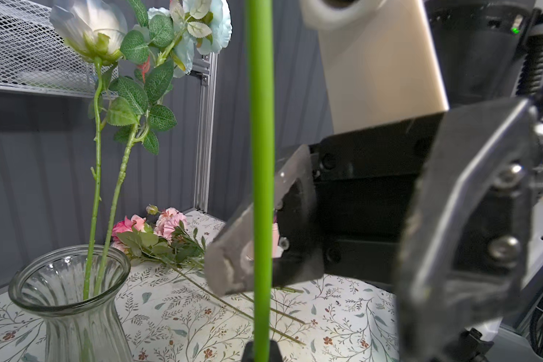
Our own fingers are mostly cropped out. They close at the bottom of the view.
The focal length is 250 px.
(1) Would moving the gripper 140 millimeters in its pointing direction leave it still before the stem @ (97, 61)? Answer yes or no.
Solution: yes
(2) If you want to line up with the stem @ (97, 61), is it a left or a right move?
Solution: left
